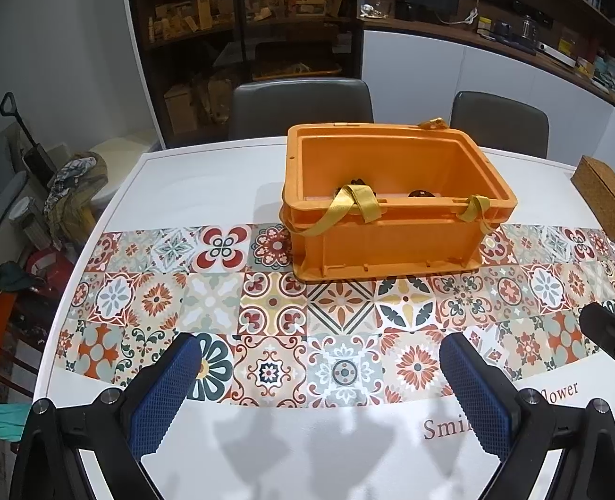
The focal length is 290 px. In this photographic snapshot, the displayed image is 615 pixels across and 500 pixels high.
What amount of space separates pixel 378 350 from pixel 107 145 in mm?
1745

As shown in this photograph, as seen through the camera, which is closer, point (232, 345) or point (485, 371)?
point (485, 371)

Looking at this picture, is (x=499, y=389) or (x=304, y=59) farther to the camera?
(x=304, y=59)

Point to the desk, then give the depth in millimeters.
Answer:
(211, 178), 583 millimeters

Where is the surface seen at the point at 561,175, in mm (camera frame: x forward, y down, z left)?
(593, -225, -749)

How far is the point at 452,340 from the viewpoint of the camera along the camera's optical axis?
3.89 inches

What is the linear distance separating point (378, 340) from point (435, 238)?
151 mm

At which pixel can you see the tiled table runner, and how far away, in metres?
(277, 334), 0.362 metres

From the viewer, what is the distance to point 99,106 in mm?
1204

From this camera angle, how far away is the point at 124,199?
0.57 metres

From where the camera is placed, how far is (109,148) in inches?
50.81

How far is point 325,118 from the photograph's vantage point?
0.70m

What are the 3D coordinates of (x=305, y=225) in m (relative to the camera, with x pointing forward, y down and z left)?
(0.317, -0.027, 0.002)

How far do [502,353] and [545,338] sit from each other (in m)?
0.10

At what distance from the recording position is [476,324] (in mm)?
350

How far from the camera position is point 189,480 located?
0.782 ft

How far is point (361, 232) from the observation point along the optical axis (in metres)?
0.34

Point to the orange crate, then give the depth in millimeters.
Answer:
(395, 201), 297 millimeters

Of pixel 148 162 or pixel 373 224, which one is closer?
pixel 373 224

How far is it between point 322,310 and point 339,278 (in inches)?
1.98
